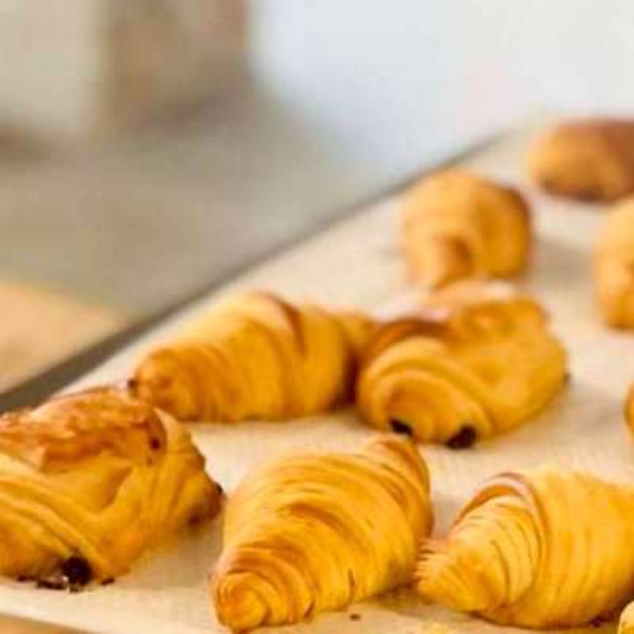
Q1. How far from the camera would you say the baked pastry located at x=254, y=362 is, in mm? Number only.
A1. 1104

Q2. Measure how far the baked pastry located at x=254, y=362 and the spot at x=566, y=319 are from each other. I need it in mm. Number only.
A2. 205

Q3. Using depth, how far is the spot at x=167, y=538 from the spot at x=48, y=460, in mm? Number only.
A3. 60

